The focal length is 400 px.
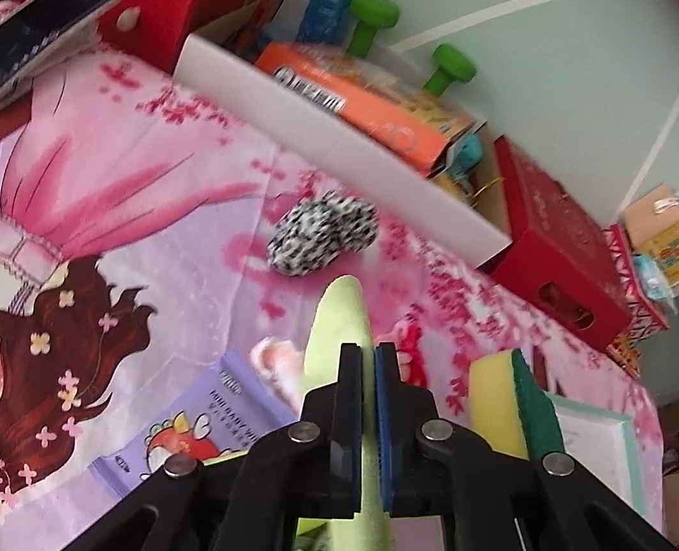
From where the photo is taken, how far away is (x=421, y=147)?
0.37 meters

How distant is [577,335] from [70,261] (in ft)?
2.28

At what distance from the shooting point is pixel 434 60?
572mm

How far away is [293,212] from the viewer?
267 mm

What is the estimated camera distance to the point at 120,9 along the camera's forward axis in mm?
300

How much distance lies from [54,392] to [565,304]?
633 mm

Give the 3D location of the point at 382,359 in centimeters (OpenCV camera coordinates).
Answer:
(1.2, 2.5, 11.4)

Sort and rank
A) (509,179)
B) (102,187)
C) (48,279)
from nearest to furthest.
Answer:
(48,279), (102,187), (509,179)

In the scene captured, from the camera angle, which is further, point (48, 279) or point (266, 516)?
point (48, 279)

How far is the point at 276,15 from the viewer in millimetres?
547

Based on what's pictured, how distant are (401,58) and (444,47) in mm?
87

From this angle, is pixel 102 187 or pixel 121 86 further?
pixel 121 86

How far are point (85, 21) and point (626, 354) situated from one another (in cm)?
99.2

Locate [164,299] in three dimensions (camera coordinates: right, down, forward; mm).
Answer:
(-107, 16, 225)

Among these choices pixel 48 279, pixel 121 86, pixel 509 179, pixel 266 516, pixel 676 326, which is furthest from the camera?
pixel 676 326

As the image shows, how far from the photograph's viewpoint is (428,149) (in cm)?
36.5

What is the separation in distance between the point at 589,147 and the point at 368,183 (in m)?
0.52

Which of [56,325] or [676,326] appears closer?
[56,325]

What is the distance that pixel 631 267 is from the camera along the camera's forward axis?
2.054 feet

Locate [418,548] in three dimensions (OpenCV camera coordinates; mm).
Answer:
(51, 190, 221)

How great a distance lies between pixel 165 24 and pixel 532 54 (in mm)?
555

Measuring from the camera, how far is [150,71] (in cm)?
31.4

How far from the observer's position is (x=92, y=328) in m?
0.19
